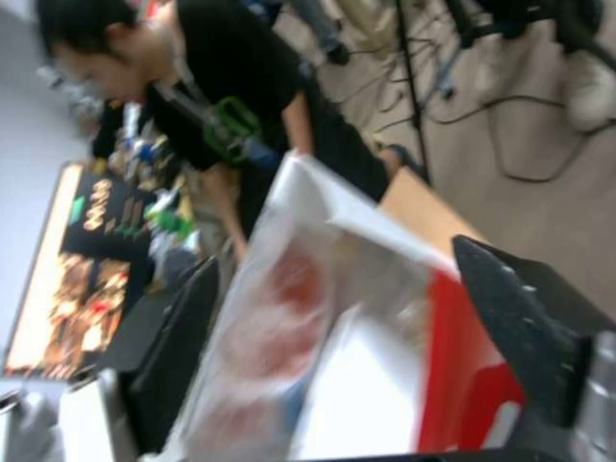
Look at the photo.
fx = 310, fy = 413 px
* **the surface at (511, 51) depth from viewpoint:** 48.5 inches
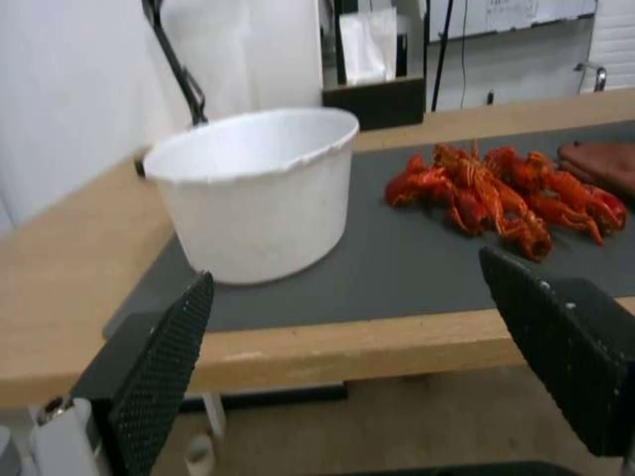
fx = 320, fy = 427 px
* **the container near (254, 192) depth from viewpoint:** 11.1 inches
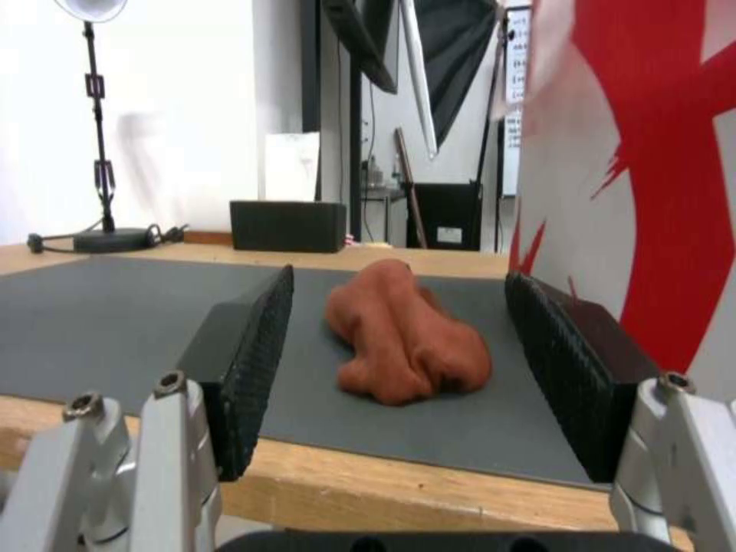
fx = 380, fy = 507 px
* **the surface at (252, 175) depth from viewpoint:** 34.9 inches
